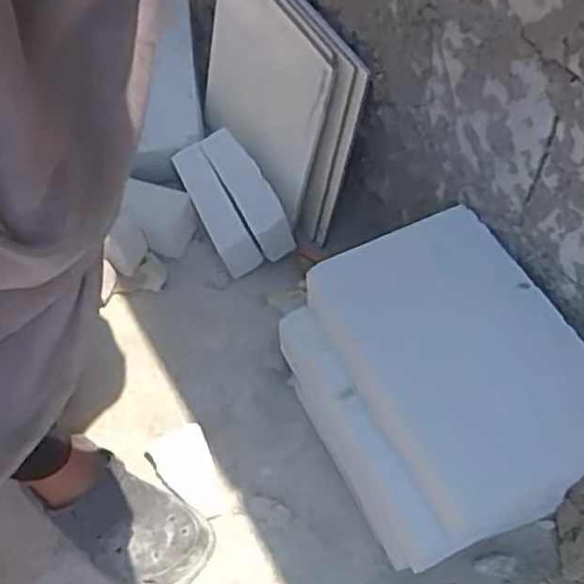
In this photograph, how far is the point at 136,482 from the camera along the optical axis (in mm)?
820

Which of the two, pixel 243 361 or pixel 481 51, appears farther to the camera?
pixel 243 361

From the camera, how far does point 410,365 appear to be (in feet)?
2.467

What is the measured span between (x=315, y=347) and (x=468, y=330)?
161 mm

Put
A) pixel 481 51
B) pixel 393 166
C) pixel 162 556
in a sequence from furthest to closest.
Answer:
pixel 393 166 → pixel 162 556 → pixel 481 51

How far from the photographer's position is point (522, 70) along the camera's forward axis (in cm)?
64.0

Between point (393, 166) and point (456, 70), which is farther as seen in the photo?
point (393, 166)

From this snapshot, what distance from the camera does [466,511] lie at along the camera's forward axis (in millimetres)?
689

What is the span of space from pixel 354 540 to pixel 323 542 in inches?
1.38

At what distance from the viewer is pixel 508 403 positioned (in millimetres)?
718

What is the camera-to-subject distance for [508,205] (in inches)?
29.79

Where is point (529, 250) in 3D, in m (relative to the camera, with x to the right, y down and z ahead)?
(0.239, -0.042, 0.761)

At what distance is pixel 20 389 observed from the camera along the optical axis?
0.888 feet

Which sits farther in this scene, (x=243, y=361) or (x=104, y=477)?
(x=243, y=361)

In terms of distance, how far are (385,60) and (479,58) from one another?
0.161 metres

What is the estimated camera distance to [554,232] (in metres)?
0.719

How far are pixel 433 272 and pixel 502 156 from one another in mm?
143

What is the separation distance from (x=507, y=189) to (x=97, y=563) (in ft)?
1.944

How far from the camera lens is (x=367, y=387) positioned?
0.748 m

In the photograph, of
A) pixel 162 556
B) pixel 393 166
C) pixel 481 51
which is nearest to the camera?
pixel 481 51

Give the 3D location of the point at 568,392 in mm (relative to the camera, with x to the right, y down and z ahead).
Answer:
(258, 95, 705)

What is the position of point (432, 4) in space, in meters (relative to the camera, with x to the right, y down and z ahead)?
(0.131, -0.272, 0.710)

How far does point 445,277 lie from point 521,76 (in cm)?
22.8
